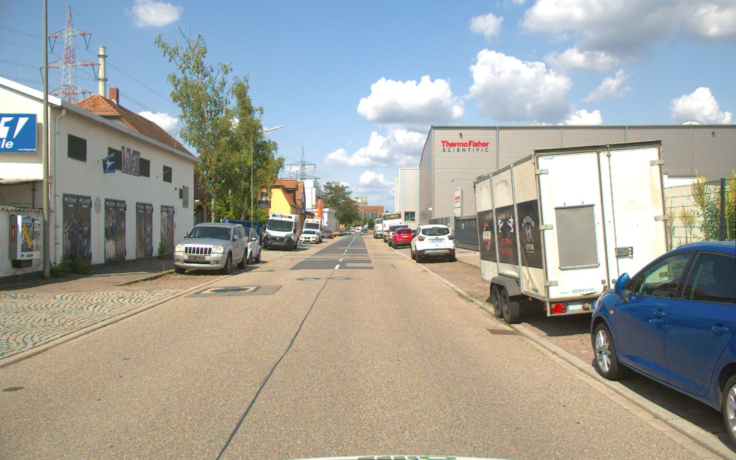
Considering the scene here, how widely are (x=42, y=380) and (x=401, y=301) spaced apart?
8050mm

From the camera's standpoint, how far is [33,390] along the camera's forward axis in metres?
6.46

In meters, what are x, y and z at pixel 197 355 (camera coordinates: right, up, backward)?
(-2.26, -1.57, -7.93)

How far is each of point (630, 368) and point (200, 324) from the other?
7.11 metres

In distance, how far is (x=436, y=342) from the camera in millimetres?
8735

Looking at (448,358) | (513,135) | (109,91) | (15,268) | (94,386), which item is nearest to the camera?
(94,386)

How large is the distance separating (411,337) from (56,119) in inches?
518

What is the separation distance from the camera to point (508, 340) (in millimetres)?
9092

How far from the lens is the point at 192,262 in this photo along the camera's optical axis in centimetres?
2089

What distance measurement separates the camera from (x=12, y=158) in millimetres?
16857

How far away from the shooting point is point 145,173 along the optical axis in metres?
24.5

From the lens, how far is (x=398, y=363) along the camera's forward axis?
7308 mm

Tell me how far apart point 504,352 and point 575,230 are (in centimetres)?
223

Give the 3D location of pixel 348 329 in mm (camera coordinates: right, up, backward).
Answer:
(-404, -1560, -9792)

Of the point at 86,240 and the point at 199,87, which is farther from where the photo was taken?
the point at 199,87

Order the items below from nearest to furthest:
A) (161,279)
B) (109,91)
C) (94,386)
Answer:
1. (94,386)
2. (161,279)
3. (109,91)

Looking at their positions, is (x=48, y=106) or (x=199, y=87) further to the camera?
(x=199, y=87)

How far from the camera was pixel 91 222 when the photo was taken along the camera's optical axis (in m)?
19.5

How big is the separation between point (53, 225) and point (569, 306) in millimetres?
14135

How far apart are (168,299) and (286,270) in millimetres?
9145

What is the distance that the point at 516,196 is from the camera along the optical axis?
1032cm

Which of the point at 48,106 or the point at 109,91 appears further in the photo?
the point at 109,91

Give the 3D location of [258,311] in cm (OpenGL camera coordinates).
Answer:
(-224, -157, -1201)
